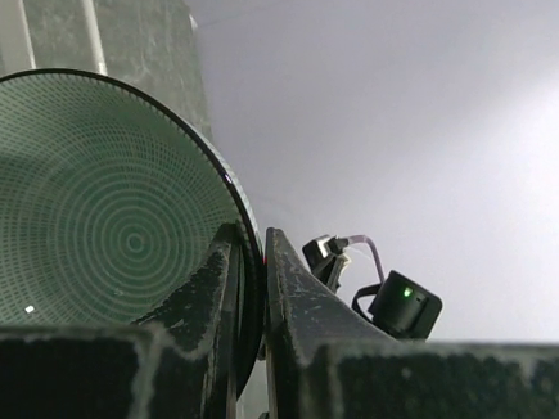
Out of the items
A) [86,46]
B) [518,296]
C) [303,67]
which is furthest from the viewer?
[303,67]

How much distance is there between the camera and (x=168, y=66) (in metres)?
0.712

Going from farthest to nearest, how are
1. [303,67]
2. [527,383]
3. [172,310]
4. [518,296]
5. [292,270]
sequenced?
[303,67] → [518,296] → [292,270] → [172,310] → [527,383]

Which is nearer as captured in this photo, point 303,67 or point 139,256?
point 139,256

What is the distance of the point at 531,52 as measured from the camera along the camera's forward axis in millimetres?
814

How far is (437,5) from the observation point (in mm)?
846

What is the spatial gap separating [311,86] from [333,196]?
198 mm

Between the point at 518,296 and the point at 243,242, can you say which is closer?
the point at 243,242

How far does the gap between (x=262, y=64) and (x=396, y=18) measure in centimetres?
24.8

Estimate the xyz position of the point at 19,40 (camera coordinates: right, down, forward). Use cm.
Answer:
(-10.9, -7.1, 20.3)

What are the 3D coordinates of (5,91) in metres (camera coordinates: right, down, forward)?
(-0.077, -0.033, 0.135)

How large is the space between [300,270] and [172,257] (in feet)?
0.251

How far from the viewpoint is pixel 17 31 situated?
20.2 centimetres

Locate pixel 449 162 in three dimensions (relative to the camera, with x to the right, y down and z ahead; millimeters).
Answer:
(280, -78, 836)

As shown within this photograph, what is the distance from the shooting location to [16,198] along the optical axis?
161 mm

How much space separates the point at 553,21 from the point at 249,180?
1.859 ft

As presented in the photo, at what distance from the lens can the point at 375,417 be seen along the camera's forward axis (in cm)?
3.4

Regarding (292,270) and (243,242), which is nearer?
(292,270)

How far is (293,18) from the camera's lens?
35.31 inches

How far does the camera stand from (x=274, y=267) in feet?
0.361

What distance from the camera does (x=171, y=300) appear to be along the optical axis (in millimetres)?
92

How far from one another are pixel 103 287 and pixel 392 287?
0.458 m

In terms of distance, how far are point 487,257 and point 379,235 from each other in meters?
0.172
